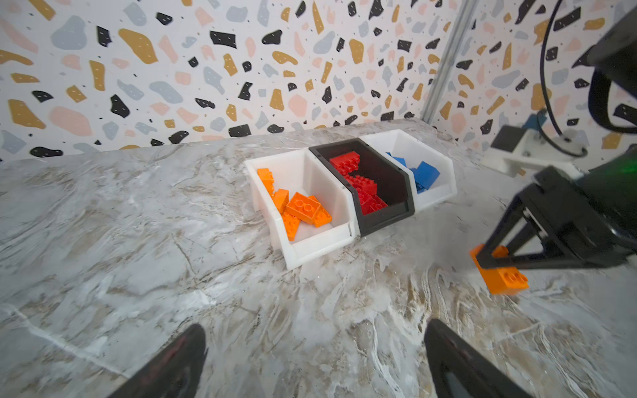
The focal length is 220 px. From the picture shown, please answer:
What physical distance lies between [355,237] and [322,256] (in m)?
0.057

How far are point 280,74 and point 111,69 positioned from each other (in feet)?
1.129

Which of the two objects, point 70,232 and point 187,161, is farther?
point 187,161

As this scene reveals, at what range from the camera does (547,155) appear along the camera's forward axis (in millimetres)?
217

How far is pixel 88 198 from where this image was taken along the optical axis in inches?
15.33

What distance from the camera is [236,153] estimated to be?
0.534 meters

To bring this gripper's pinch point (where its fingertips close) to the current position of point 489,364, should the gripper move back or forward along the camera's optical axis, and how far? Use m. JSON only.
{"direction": "back", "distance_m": 0.026}

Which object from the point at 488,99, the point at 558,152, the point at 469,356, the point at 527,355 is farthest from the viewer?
the point at 488,99

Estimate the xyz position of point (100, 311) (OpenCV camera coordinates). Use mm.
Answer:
(-252, 111, 262)

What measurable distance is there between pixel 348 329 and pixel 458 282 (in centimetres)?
18.5

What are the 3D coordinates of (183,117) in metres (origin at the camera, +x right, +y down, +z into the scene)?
(-0.316, -0.209, 0.538)

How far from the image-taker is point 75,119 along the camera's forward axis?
1.511 feet

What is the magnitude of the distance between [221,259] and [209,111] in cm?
39.4

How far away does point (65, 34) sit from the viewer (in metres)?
0.388

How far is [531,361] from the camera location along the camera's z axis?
26.1cm

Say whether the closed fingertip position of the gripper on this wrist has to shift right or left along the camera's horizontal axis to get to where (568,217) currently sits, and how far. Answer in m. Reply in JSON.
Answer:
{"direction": "right", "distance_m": 0.199}

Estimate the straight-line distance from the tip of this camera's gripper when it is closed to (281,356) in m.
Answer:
0.184

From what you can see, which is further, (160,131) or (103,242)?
(160,131)

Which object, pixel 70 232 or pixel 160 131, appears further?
pixel 160 131

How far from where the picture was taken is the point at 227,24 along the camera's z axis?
0.468m

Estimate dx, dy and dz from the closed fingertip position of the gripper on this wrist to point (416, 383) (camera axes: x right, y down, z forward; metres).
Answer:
(0.110, 0.122, 0.143)

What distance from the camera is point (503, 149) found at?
0.790 ft

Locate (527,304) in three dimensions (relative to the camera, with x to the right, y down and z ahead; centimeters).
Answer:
(30.0, 12.4, 31.2)

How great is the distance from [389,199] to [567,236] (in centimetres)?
24.7

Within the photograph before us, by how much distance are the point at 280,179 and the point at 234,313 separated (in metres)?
0.227

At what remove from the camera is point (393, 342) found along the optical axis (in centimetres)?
26.4

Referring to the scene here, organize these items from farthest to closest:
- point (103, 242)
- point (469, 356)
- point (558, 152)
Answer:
1. point (103, 242)
2. point (558, 152)
3. point (469, 356)
